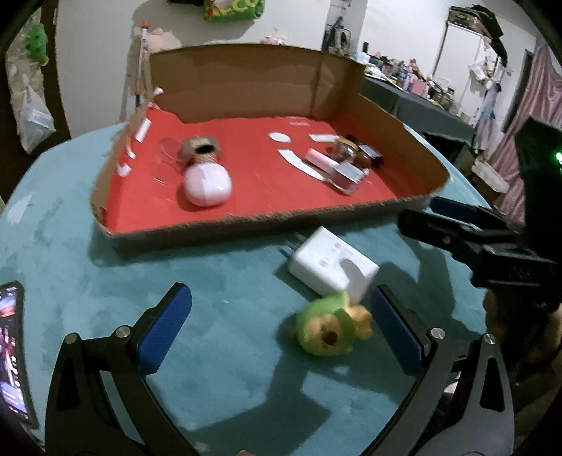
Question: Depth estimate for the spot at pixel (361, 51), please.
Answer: 1152 mm

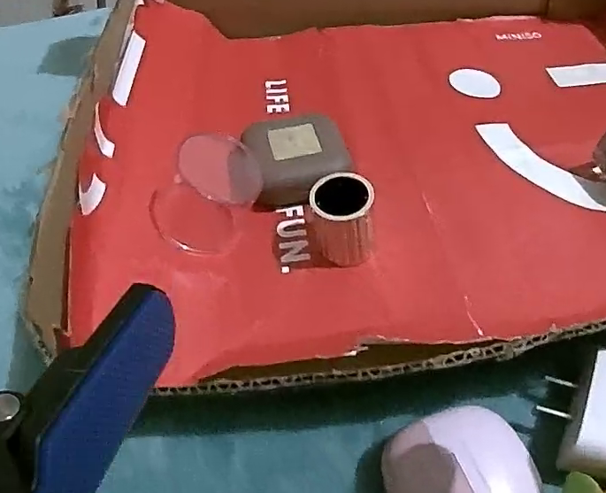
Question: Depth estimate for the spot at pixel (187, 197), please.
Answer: 245 mm

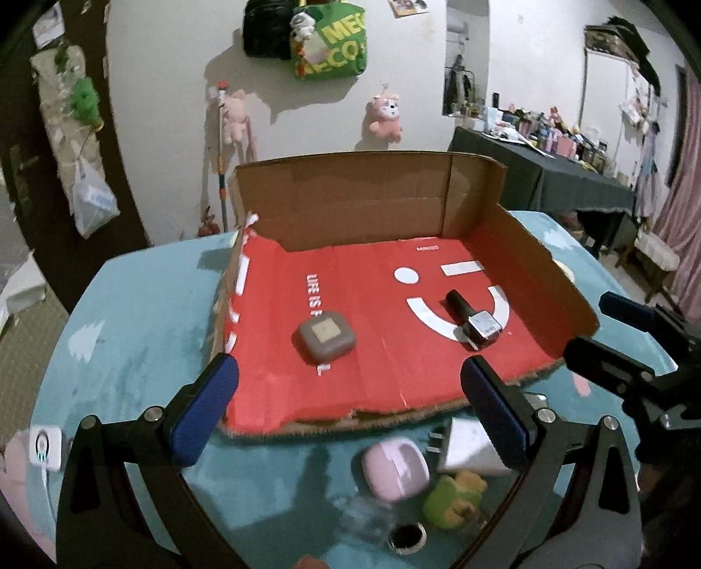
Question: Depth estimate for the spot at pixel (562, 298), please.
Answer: 236 mm

